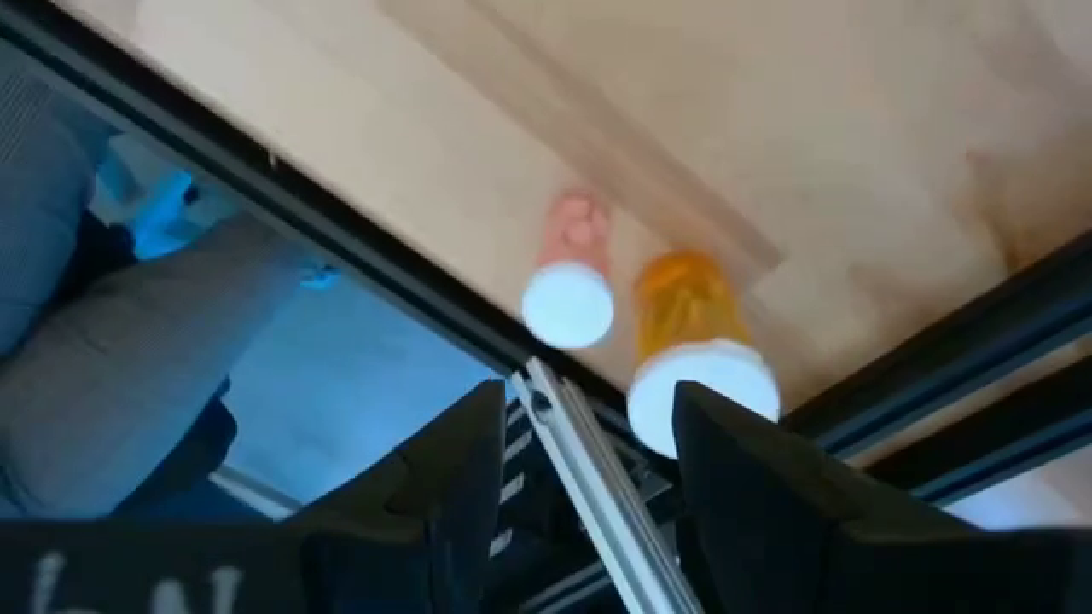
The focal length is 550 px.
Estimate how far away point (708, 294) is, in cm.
18.9
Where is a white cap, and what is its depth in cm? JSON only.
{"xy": [567, 295], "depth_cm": 15.6}
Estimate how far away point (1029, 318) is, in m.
0.187
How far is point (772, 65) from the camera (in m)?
0.170
